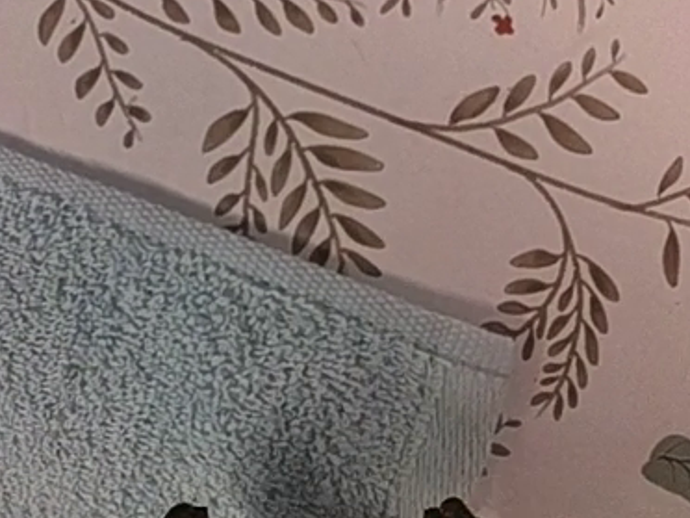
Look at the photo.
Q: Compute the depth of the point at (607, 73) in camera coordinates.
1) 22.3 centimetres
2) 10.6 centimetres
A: 2)
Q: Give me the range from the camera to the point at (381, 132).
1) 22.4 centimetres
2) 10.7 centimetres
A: 2)
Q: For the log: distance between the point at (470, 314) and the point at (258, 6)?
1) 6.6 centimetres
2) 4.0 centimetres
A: 1)
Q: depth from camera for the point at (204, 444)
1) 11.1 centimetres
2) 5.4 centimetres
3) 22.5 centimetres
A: 1)
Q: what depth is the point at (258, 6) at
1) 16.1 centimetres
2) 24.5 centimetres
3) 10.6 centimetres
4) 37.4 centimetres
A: 3)
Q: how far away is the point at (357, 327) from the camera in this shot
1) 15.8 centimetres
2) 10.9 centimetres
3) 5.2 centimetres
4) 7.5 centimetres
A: 2)
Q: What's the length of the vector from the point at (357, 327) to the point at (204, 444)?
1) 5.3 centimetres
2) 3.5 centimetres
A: 2)
